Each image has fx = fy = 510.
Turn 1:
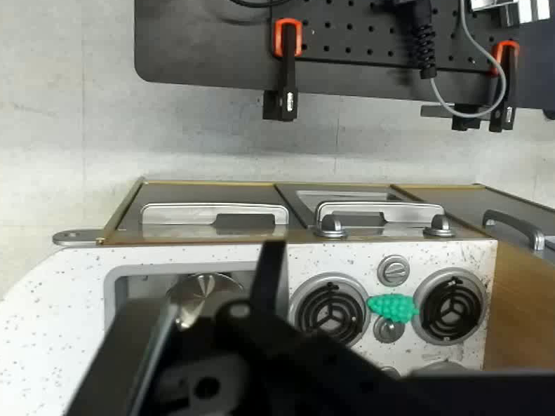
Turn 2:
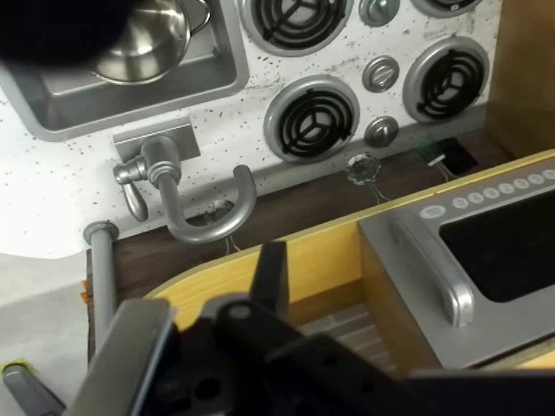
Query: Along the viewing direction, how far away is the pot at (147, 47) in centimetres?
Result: 59.8cm
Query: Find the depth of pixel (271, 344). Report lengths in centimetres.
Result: 10.0cm
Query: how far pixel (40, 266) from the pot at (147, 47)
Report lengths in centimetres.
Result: 33.5cm
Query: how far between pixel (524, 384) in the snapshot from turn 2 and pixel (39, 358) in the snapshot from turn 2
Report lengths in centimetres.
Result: 87.8cm
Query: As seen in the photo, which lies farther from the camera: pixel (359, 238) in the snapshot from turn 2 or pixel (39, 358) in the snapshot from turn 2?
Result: Pixel (39, 358) in the snapshot from turn 2
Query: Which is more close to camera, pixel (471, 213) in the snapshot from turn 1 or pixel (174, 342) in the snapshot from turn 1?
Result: Pixel (174, 342) in the snapshot from turn 1
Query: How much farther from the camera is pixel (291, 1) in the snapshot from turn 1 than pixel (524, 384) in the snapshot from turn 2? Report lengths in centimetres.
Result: 46.8cm
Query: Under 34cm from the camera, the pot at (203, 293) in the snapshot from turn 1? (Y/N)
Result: N
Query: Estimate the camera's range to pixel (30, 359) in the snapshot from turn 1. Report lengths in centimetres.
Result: 75.5cm
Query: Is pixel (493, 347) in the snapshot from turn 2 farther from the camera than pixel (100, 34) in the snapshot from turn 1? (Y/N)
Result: N
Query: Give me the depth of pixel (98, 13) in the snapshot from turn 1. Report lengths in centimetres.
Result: 124.3cm
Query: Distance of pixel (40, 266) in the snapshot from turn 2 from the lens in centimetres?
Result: 72.8cm
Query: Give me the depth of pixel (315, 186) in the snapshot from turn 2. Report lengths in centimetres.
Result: 73.1cm
